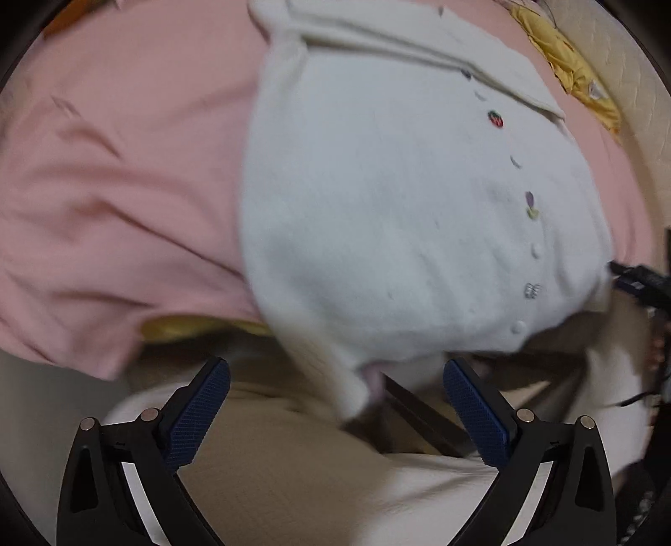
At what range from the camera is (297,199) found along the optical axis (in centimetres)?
13.6

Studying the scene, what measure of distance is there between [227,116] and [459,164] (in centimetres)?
18.0

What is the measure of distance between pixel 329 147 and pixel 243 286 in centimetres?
10.2

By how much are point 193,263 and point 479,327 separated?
0.200 metres

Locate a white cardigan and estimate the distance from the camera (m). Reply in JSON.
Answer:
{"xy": [399, 202], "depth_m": 0.163}

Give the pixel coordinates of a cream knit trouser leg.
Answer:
[294,471]

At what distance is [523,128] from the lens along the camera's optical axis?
210mm

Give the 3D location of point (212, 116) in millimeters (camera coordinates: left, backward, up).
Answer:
(85, -138, 118)

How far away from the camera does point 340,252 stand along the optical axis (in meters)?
0.145

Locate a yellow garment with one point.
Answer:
[570,63]

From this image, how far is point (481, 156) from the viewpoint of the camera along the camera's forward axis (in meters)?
0.182

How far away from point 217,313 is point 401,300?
0.111m

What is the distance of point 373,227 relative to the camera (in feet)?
0.506

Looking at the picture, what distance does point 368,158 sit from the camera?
15.9cm

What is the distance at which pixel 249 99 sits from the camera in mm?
148

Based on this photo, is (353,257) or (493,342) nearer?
(353,257)

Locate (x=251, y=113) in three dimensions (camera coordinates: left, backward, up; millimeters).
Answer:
(59, -147, 122)

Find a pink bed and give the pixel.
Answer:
(118, 177)

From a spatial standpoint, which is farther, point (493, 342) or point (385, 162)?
point (493, 342)

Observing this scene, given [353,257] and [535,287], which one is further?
[535,287]

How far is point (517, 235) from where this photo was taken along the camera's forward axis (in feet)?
0.596
